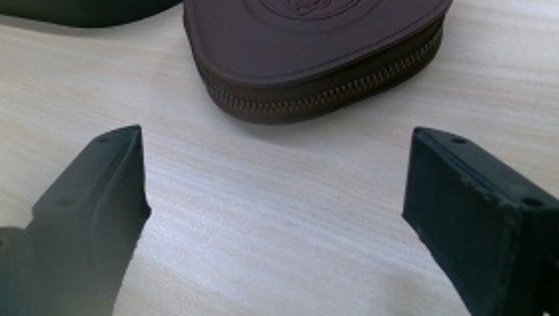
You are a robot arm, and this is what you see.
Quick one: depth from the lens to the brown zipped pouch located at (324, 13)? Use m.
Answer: About 0.170m.
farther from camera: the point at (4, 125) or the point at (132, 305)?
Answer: The point at (4, 125).
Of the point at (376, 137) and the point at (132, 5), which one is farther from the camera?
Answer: The point at (132, 5).
